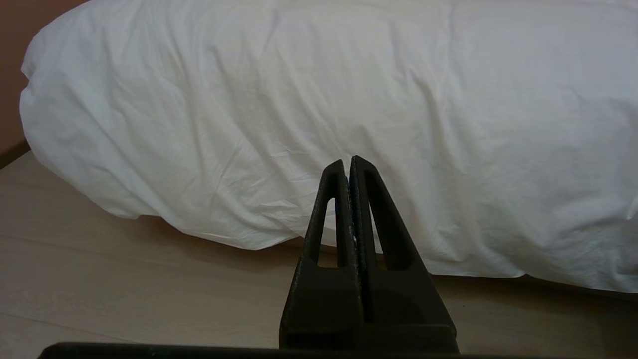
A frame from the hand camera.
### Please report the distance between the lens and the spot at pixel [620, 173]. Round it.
roughly 0.45 metres

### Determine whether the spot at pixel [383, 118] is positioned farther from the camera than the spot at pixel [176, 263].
no

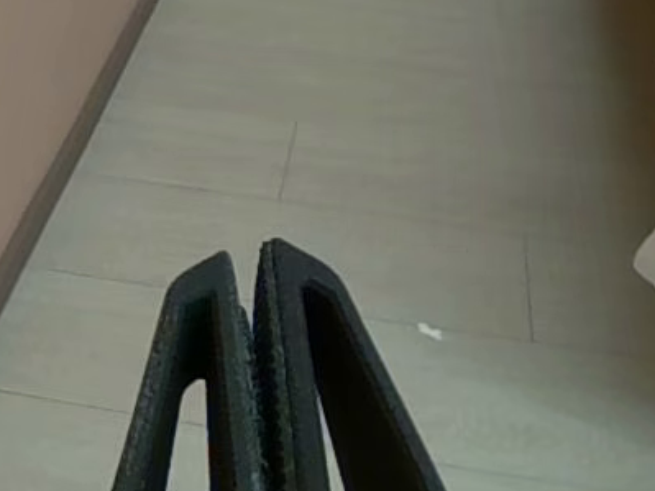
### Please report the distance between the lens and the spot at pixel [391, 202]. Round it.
roughly 1.36 metres

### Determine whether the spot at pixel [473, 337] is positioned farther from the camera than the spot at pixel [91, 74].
no

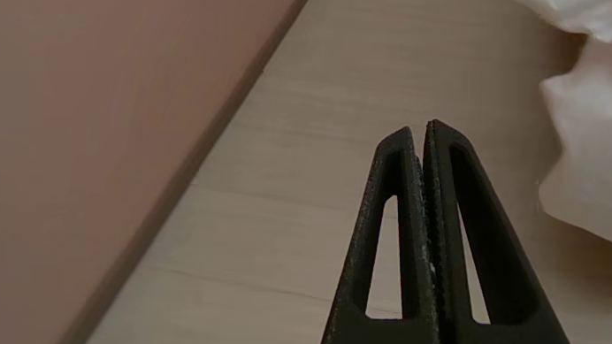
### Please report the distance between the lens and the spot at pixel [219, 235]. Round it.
roughly 1.01 metres

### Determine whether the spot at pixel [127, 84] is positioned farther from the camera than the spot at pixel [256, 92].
no

